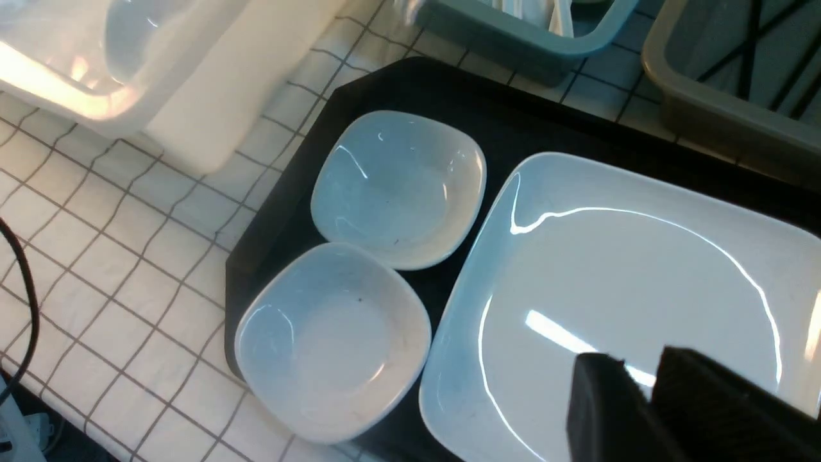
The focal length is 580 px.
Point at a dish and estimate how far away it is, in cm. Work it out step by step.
Pixel: (331, 344)
Edge pixels: (272, 412), (395, 273)
Size in pixels = sqrt((395 - 272)^2 + (412 - 273)^2) = 186 px
Actual size ≈ 12.7 cm
Depth = focal length * actual size / size in pixels = 580 * 12.7 / 186 = 39.6 cm
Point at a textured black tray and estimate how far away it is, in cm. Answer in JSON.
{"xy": [520, 126], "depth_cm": 47.8}
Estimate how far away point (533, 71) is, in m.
0.49
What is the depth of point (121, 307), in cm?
46.1
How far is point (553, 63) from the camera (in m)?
0.45
